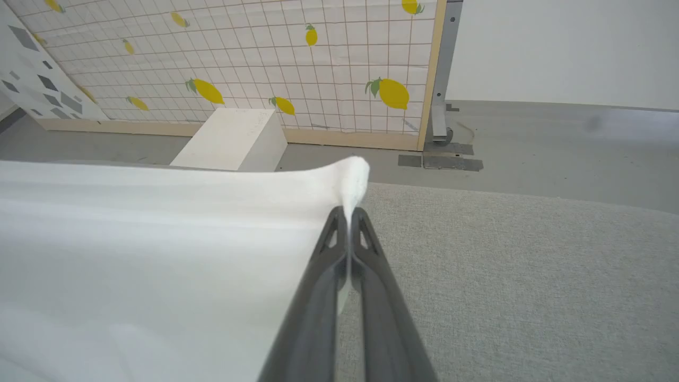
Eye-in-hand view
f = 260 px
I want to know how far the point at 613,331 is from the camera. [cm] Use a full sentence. The camera sees the point at 613,331 at a depth of 19.0 cm.
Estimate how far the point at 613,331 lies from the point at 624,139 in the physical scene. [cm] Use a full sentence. In the real scene, the point at 624,139 and the point at 613,331 are separated by 94.3 cm, point to point.
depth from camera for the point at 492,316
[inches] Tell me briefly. The depth of the point at 492,316 is 8.0 in.
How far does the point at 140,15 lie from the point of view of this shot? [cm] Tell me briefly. The point at 140,15 sits 68.0 cm from the camera.
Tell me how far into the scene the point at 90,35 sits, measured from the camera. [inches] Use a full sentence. The camera is separated from the point at 90,35 by 29.9 in.
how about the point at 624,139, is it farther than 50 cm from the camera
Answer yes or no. yes
